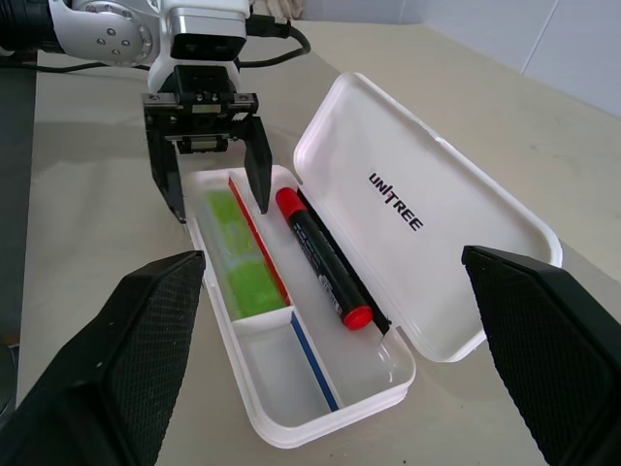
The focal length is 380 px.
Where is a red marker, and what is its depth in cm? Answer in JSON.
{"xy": [354, 311], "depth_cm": 21.9}
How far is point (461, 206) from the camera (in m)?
0.22
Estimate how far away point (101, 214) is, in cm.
27.6
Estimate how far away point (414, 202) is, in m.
0.24
